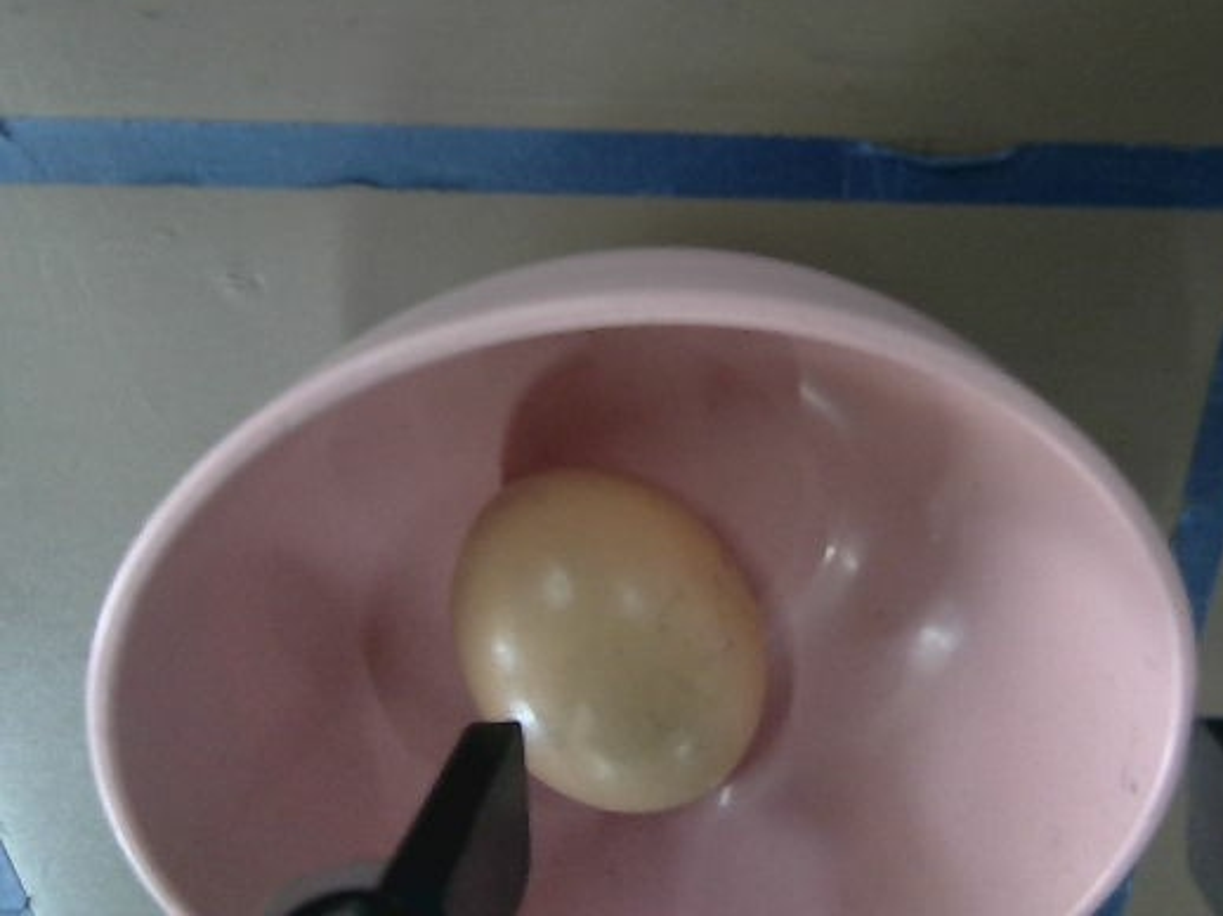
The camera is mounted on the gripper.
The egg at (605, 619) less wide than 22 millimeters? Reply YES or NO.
NO.
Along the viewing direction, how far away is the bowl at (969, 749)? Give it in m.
The depth is 0.167 meters.
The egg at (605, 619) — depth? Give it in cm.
Around 16.1 centimeters.
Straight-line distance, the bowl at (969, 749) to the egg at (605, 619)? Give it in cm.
Roughly 5.9 centimeters.
